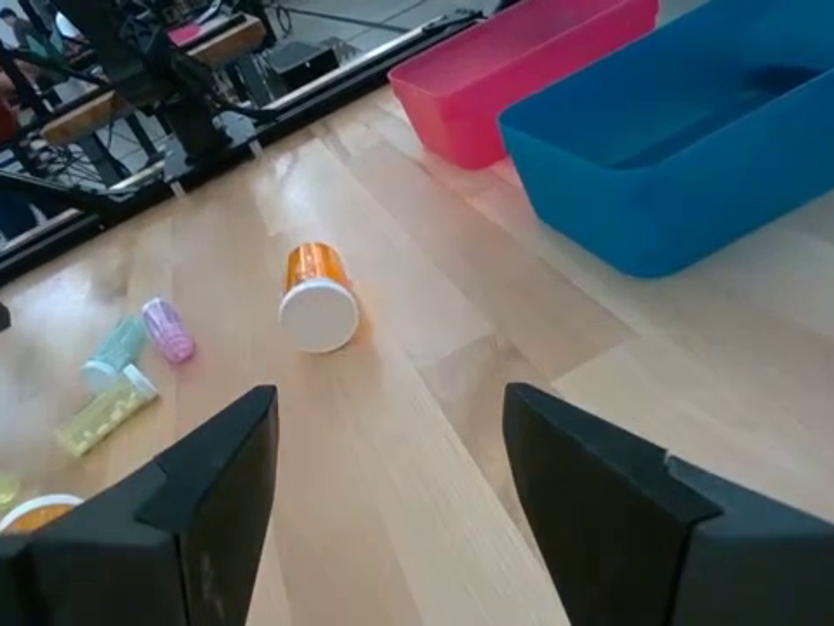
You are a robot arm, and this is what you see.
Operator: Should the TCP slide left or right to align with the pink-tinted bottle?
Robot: Left!
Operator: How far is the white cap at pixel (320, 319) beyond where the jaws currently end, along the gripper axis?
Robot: Estimated 20.4 centimetres.
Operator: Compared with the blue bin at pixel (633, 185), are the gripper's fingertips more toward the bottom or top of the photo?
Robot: The gripper's fingertips are closer to the bottom edge than the blue bin at pixel (633, 185).
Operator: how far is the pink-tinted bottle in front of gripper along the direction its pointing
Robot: Looks like 26.3 centimetres.
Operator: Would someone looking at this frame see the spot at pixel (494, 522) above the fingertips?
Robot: No.
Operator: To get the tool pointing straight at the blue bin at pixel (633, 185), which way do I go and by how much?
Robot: 11.4 centimetres right and 2.2 centimetres up, roughly.
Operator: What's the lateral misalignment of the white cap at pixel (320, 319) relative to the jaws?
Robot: About 2.7 centimetres left.
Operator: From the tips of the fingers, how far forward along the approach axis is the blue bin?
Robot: About 15.4 centimetres along the axis.
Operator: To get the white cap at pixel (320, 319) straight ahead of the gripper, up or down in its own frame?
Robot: The gripper should go down.
